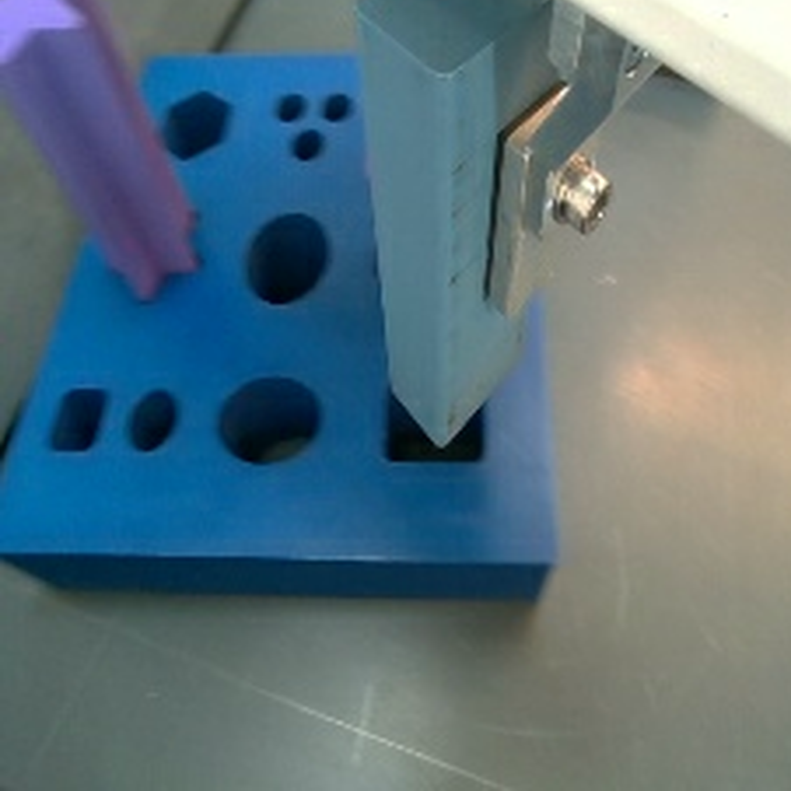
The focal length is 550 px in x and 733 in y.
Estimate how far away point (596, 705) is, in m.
0.235
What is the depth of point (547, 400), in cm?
23.8
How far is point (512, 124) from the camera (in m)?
0.124
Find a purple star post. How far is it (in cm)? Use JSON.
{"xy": [68, 78], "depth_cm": 19.6}
